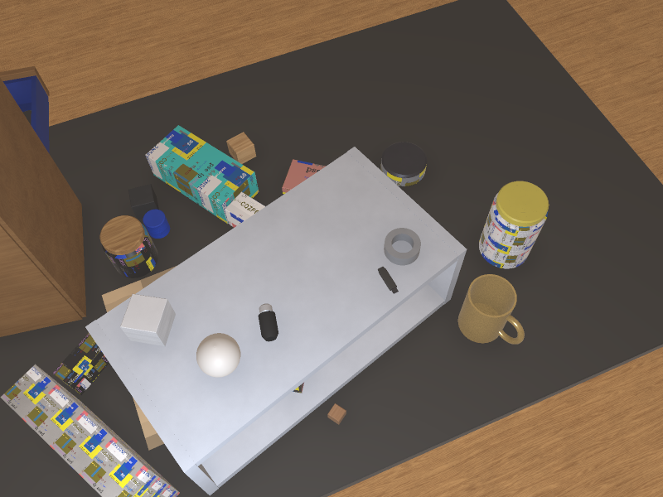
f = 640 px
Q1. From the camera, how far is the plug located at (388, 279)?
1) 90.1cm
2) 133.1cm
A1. 1)

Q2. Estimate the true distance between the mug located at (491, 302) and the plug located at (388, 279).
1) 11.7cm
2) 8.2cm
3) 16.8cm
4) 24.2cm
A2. 4)

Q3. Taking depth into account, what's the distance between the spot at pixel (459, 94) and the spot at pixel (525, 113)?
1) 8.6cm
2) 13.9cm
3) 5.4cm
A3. 2)

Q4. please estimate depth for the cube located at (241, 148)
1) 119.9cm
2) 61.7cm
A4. 1)

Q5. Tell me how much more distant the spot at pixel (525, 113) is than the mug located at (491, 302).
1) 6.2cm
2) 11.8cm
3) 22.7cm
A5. 3)

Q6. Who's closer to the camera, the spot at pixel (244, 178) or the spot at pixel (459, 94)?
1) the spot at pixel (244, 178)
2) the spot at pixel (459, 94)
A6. 1)

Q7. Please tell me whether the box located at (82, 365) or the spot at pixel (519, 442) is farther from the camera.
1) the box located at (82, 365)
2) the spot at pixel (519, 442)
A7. 2)

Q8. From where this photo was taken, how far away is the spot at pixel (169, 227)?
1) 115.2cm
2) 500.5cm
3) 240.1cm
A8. 1)

